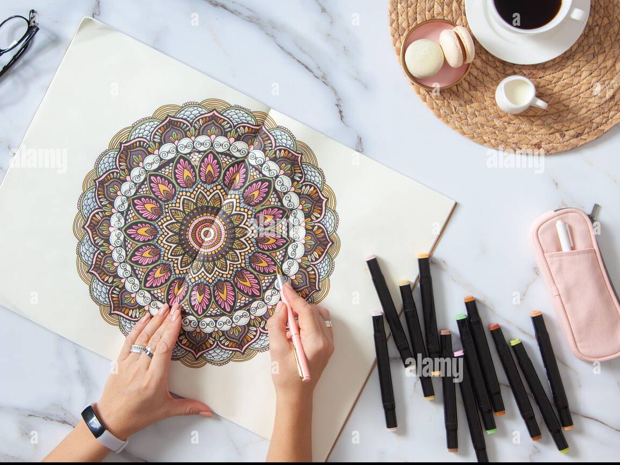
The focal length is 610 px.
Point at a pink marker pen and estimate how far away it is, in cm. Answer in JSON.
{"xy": [294, 333], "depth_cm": 70.5}
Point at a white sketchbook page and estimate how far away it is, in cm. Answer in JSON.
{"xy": [48, 241], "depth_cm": 73.8}
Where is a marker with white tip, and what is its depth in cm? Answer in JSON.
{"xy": [384, 370], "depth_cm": 72.8}
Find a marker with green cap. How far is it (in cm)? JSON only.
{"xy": [476, 374], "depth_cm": 72.9}
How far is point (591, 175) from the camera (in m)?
0.747
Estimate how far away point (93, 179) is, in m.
0.741
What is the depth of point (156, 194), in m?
0.740
